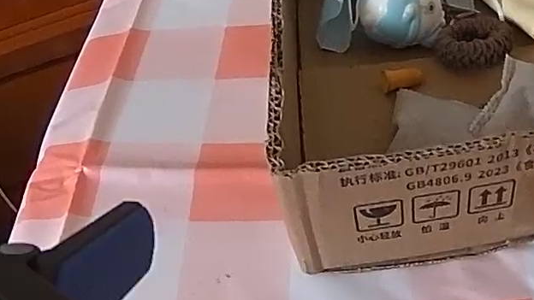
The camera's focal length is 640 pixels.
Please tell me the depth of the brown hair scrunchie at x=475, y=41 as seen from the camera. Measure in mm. About 364mm.
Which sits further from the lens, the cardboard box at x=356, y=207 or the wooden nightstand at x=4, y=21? The wooden nightstand.
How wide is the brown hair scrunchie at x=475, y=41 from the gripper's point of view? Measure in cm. About 4.7cm.
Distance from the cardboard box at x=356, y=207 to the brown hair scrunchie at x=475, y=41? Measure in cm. About 14.5cm.
